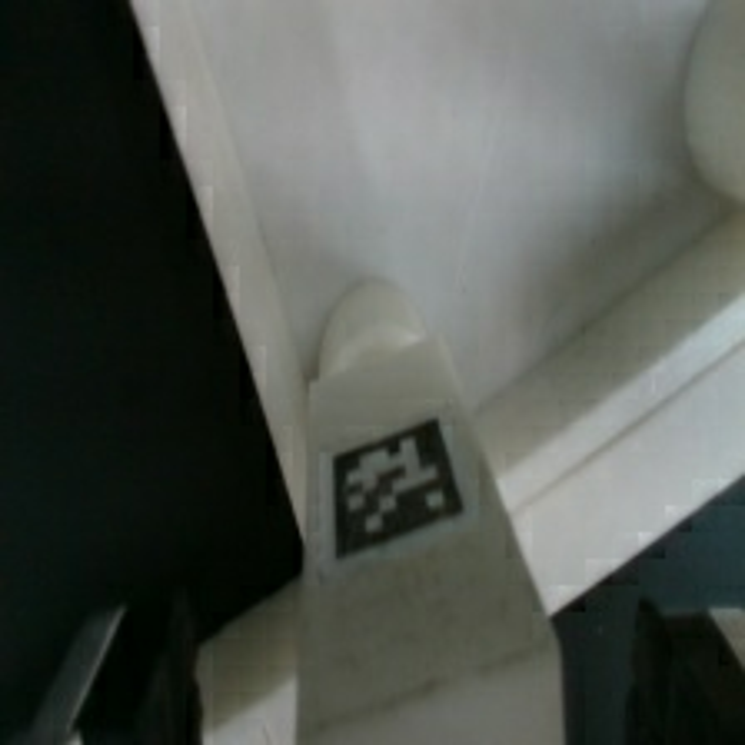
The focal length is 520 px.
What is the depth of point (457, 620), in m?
0.071
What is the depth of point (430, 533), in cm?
8.1
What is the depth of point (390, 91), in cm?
14.0
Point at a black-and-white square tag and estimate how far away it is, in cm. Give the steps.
Location: (400, 483)
Opposite edges: (334, 509), (449, 466)
Size in the image = √((449 - 334)² + (509 - 466)²) = 123 px
Physical size ≈ 2.0 cm
Distance = focal length · physical size / size in the image = 520 · 2.0 / 123 = 8.5 cm
